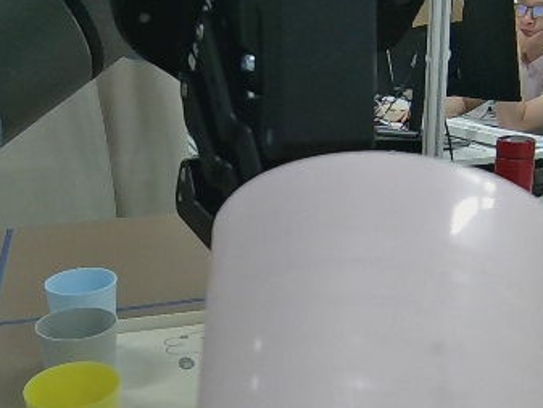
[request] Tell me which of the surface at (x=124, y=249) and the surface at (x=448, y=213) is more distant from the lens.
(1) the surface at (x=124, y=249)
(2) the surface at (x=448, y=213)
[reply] 1
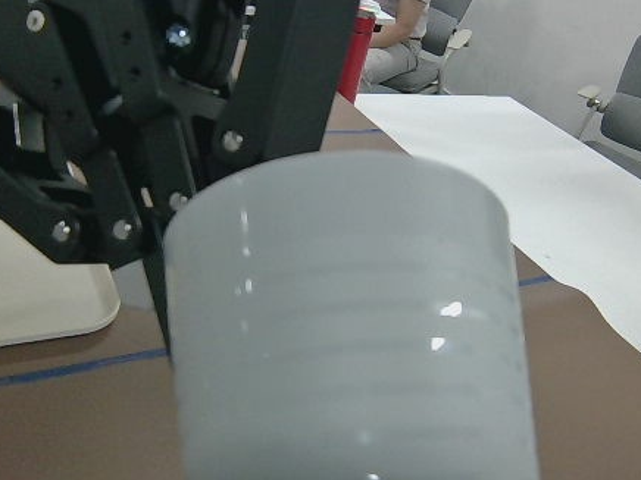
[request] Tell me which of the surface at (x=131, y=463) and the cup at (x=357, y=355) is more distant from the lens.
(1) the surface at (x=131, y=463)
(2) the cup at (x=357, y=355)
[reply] 1
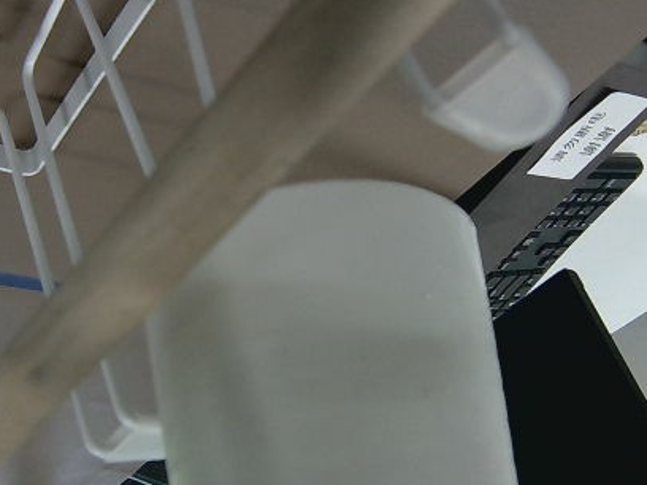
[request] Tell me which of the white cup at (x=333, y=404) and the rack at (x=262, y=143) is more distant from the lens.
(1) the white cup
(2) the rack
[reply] 1
